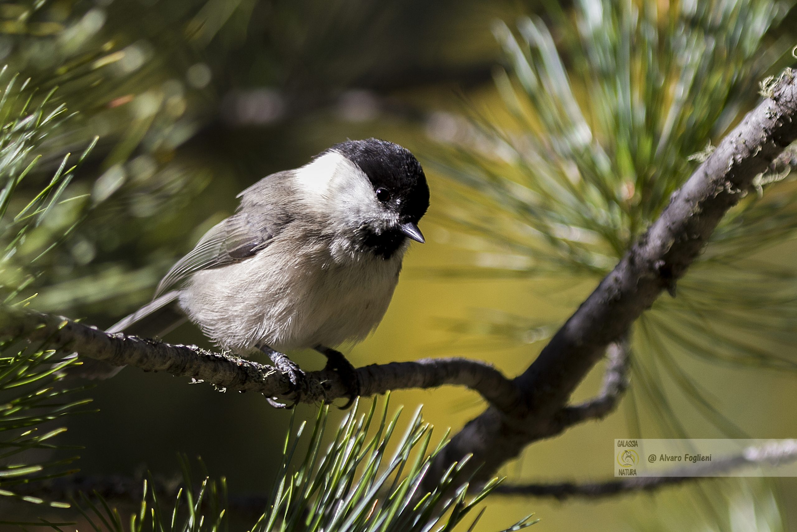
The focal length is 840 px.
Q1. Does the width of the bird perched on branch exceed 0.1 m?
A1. nope

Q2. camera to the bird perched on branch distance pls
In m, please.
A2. 0.213

